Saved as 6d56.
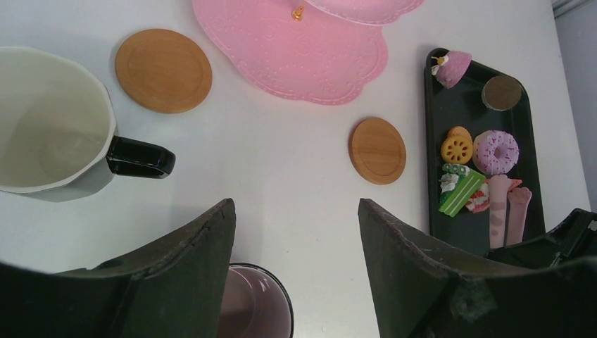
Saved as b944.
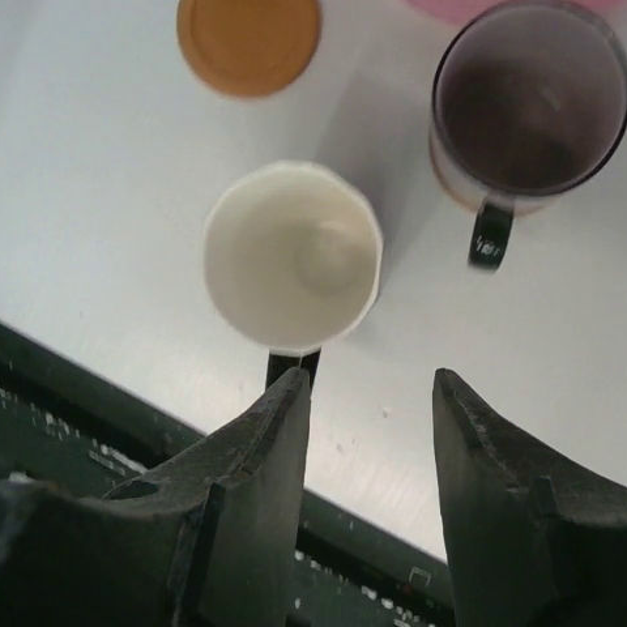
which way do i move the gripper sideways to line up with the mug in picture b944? Right
